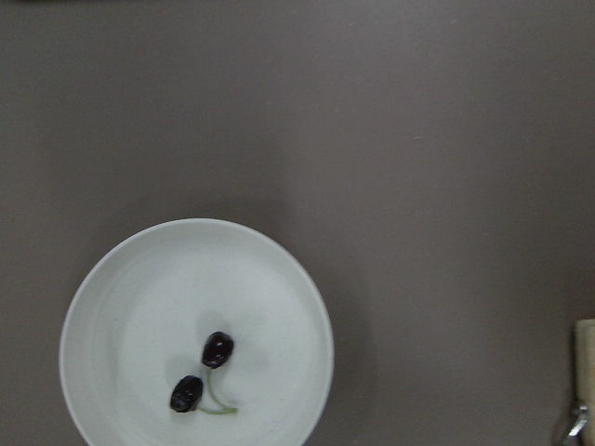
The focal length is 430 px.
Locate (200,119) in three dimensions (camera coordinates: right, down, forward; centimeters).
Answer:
(-7.8, -8.1, 34.0)

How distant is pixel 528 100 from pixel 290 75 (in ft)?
0.613

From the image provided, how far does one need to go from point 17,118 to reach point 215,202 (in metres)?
0.174

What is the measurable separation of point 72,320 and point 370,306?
0.721 feet

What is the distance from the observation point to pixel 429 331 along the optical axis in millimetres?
332

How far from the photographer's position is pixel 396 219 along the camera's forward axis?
0.335 m

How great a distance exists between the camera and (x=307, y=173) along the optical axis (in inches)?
13.26

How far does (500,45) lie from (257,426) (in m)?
0.349

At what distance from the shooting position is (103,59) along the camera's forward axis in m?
0.343

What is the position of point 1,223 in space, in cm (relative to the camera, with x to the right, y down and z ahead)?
(-23.7, 0.1, 34.1)

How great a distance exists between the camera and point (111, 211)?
1.114 feet

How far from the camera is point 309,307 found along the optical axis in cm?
31.7

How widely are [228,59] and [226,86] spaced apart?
22mm

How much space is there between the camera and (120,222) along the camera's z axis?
0.339 metres

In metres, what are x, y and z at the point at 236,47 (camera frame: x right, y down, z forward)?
(-0.049, -0.138, 0.341)

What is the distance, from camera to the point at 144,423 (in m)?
0.325

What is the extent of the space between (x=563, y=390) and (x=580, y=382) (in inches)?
0.56

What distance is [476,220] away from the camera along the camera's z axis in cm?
33.4
